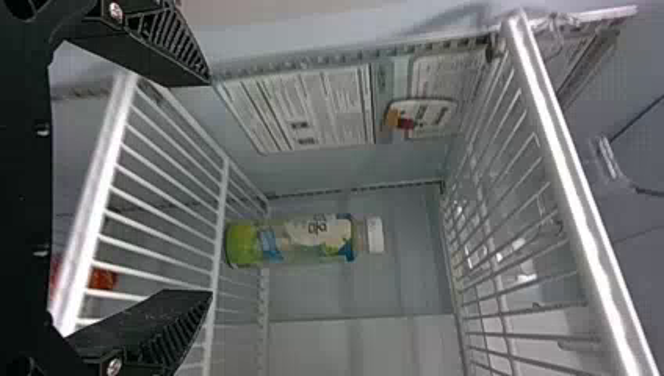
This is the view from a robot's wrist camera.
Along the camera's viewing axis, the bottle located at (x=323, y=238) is 14 in out.
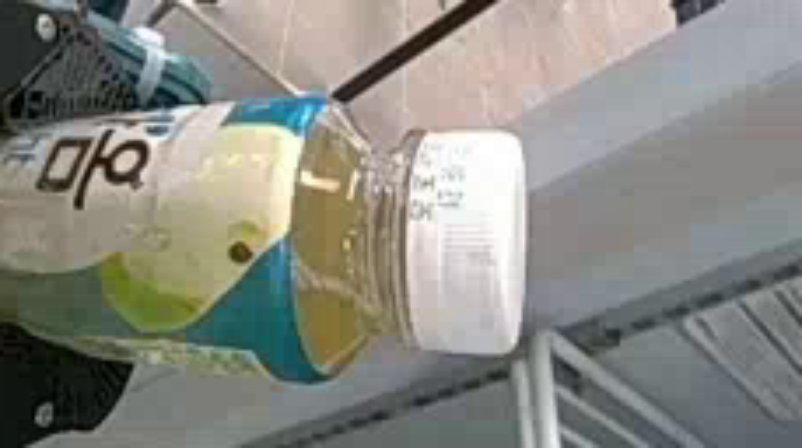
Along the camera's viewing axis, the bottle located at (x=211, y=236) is 5 in out.
